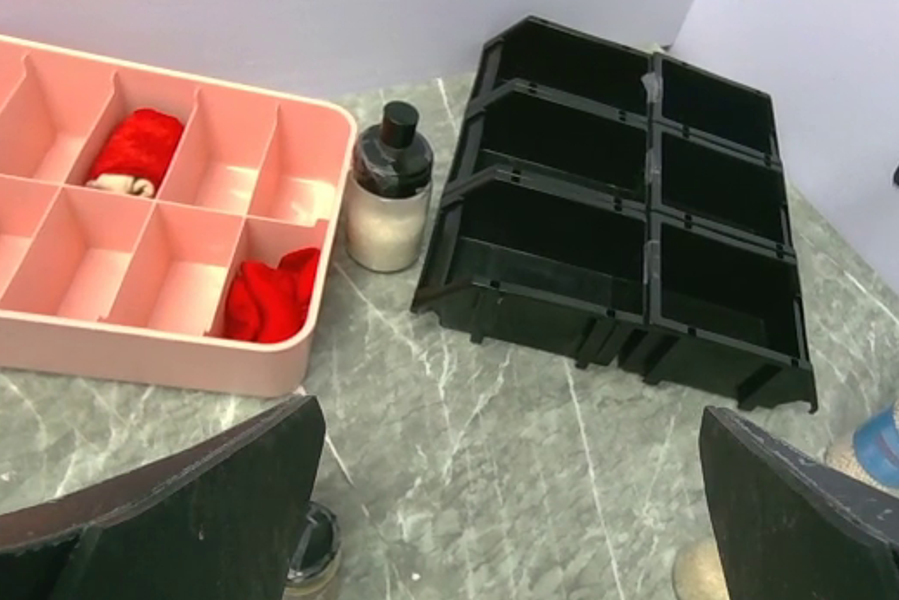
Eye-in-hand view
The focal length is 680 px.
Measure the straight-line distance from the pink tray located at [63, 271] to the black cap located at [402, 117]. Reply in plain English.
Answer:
The distance of the pink tray located at [63, 271] from the black cap located at [402, 117] is about 10.2 in.
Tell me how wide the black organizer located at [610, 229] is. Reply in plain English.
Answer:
Side to side, the width of the black organizer located at [610, 229] is about 12.5 in.
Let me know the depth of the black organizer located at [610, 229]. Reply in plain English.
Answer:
The black organizer located at [610, 229] is at a depth of 22.9 in.
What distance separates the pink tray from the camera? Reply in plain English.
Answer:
In this image, the depth of the pink tray is roughly 18.4 in.
